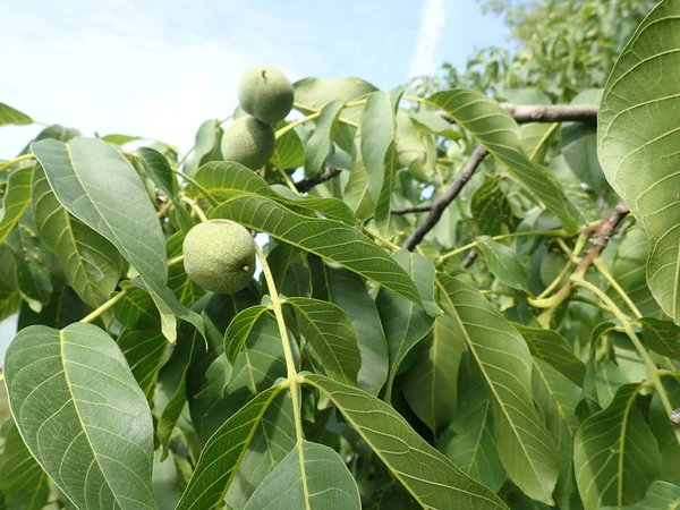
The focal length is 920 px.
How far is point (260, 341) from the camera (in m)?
0.541
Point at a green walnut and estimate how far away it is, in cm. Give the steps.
Location: (219, 256)
Endpoints: (195, 227), (245, 287)
Span in pixels = √((245 - 195)² + (287 - 227)²) = 78 px
Real span ≈ 4.5 cm
Distance from the camera = focal length × real span / span in pixels = 920 × 4.5 / 78 = 53.1 cm
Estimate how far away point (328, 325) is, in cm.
52.4
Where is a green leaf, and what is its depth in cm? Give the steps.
Location: (504, 388)
Endpoints: (455, 279), (550, 503)
Span in pixels = √((550 - 455)² + (503 - 279)²) = 243 px
Real span ≈ 15.0 cm
Distance from the camera = focal length × real span / span in pixels = 920 × 15.0 / 243 = 56.8 cm
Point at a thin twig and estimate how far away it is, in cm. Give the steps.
Location: (445, 198)
Endpoints: (407, 248), (485, 149)
Span in pixels = √((485 - 407)² + (248 - 149)²) = 126 px
Real span ≈ 10.9 cm
Distance from the camera = focal length × real span / span in pixels = 920 × 10.9 / 126 = 79.6 cm
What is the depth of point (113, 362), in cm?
47.5
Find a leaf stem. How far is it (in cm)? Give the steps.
Location: (285, 340)
Endpoints: (255, 243), (300, 442)
Span in pixels = √((300 - 255)² + (442 - 243)²) = 204 px
Real span ≈ 11.5 cm
Distance from the camera = focal length × real span / span in pixels = 920 × 11.5 / 204 = 51.9 cm
